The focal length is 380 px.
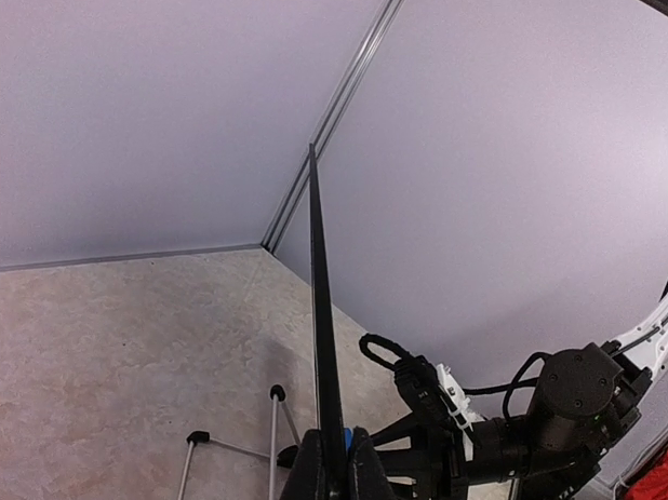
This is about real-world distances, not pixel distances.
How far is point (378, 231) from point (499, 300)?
29.6cm

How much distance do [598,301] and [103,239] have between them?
89.2 cm

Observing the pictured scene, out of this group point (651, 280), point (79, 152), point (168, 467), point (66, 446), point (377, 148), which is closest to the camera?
point (66, 446)

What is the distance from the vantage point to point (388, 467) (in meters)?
0.263

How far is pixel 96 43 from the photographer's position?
14.65 inches

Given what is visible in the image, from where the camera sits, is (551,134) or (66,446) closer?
(66,446)

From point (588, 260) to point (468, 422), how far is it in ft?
1.766

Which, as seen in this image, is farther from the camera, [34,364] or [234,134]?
[234,134]

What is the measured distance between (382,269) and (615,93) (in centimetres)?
62.0

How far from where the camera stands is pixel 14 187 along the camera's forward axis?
37.8cm

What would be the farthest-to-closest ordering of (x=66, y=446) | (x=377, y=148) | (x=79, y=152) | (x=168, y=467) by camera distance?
1. (x=377, y=148)
2. (x=79, y=152)
3. (x=168, y=467)
4. (x=66, y=446)

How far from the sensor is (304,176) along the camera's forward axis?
886mm

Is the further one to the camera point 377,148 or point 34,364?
point 377,148

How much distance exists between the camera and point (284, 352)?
574mm

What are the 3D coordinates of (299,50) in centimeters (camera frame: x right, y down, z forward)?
(-6.5, -38.4, 66.4)

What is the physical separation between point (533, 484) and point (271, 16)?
889mm

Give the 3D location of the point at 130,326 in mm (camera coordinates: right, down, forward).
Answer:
(-268, 101, 448)

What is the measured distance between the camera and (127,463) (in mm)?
283

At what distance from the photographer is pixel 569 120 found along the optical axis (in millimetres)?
606

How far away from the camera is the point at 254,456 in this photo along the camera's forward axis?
371mm

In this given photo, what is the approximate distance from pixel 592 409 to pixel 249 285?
60.5 cm

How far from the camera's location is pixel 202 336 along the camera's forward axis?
510 mm

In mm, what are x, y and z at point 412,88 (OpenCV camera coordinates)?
(168, -348, 760)
